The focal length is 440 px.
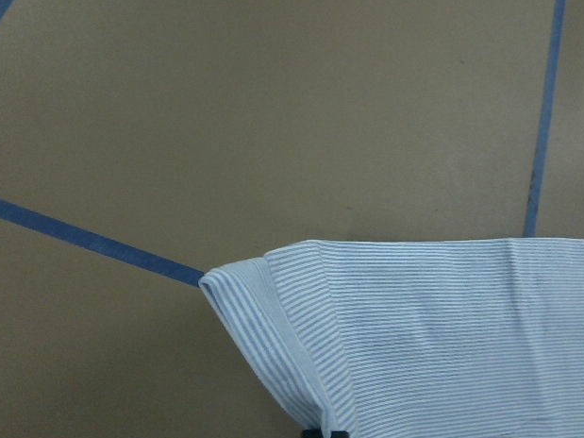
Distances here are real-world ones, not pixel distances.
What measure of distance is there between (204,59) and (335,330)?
203 millimetres

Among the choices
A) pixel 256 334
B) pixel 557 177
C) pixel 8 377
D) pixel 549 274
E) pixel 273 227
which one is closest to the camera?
pixel 256 334

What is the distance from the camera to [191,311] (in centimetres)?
26.0

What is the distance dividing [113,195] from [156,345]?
94 millimetres

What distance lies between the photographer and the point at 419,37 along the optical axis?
36.2 cm

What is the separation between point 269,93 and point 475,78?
0.180m

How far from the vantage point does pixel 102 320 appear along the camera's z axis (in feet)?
0.815

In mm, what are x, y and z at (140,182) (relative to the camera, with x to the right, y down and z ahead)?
(-95, -23, 274)

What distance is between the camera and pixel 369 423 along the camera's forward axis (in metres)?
0.268

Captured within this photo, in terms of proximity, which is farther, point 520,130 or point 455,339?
point 520,130

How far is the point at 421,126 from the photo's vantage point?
0.339 meters

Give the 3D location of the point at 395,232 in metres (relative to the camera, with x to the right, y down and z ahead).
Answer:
(0.073, 0.010, 0.310)

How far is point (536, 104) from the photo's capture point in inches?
14.77

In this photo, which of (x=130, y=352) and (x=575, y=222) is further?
(x=575, y=222)

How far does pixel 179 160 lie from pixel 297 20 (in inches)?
5.79

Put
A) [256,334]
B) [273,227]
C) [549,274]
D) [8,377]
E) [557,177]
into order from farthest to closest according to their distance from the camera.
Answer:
[557,177] > [549,274] > [273,227] > [8,377] > [256,334]

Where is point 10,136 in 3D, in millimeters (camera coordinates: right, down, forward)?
(-168, -49, 262)

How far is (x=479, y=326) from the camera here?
306 millimetres

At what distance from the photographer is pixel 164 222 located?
27.1 centimetres

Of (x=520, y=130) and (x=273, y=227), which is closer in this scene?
(x=273, y=227)

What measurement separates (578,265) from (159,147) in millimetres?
326

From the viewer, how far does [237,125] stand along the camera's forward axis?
0.301 metres

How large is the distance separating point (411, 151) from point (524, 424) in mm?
205
